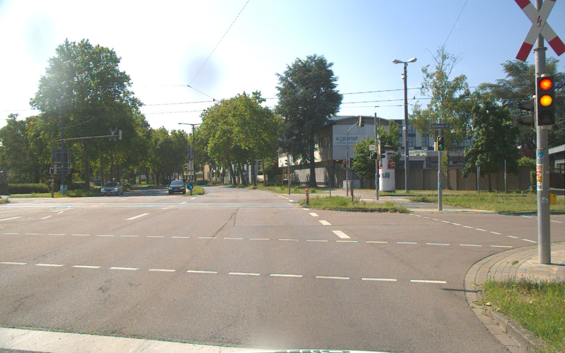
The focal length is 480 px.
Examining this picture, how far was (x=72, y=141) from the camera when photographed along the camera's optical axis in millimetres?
55023

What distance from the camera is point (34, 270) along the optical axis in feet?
25.3

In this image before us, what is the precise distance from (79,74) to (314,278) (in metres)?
57.3

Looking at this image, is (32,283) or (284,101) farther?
(284,101)

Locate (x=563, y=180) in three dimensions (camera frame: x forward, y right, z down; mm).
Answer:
(45557, 26502, 602)

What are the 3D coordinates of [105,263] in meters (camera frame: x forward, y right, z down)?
(8.50, -3.25, 1.53)

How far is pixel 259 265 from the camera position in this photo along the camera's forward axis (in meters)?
8.10

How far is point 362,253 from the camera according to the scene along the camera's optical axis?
9.31 meters

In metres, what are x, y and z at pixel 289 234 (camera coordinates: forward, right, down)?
(12.59, 0.05, 1.52)

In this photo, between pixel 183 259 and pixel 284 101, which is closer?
pixel 183 259

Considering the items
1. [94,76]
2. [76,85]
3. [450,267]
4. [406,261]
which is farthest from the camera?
[76,85]

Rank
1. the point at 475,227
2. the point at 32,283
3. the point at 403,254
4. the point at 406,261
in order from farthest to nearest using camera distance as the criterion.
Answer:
the point at 475,227 → the point at 403,254 → the point at 406,261 → the point at 32,283

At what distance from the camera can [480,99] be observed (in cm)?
4615

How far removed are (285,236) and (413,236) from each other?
3.25m

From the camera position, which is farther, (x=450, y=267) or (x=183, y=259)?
(x=183, y=259)

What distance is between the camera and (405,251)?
9.58 meters

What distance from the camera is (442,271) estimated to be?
7.65 m

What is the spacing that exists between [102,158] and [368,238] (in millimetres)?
69166

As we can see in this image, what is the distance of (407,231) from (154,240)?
668 cm

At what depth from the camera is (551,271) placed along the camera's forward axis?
25.3 ft

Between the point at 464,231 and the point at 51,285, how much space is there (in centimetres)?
1042

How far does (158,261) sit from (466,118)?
143ft

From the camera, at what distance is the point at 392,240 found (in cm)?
1132
